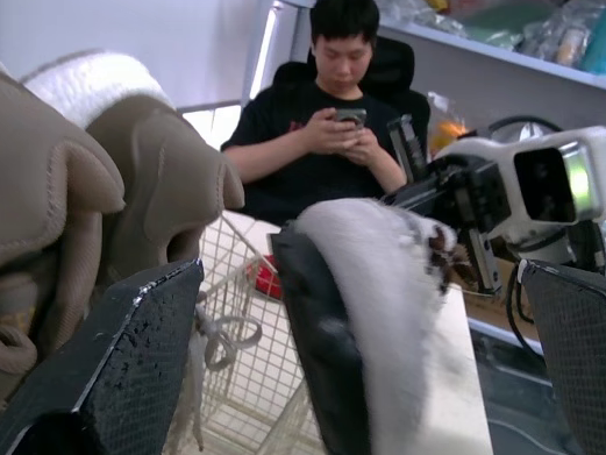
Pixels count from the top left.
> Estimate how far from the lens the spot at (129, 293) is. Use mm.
It's 75 mm away.
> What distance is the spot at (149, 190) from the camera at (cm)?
It's 18.0 cm away.
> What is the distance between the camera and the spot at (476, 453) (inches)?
Maybe 16.8 in.
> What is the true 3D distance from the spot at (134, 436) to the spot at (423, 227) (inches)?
Roughly 5.3 in in a straight line.
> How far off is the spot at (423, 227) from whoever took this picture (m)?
I'd estimate 0.179 m.
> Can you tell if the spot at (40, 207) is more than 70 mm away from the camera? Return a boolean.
True
